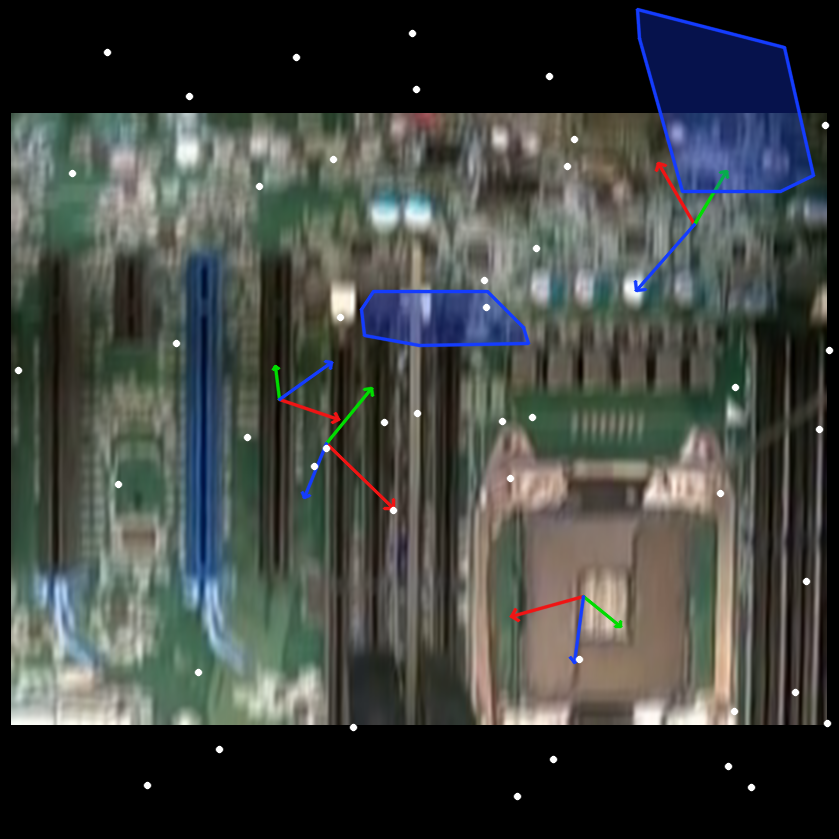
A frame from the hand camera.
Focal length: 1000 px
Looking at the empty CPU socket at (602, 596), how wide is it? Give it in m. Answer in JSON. {"answer_m": 0.046}
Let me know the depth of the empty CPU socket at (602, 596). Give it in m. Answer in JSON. {"answer_m": 0.290}
